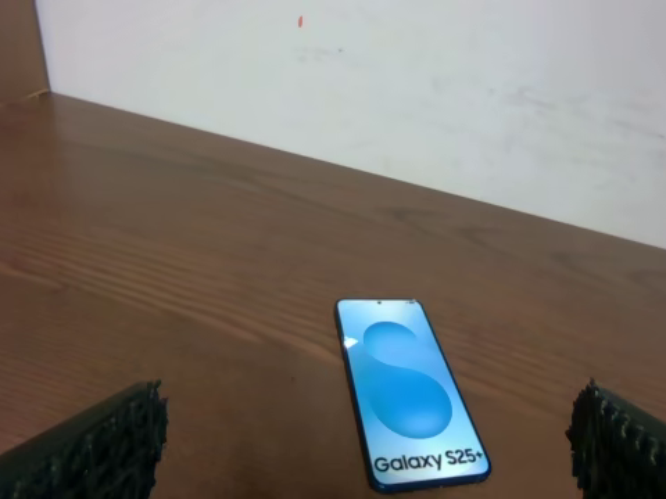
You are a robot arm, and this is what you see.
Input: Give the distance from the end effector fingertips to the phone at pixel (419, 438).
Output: About 198 millimetres.
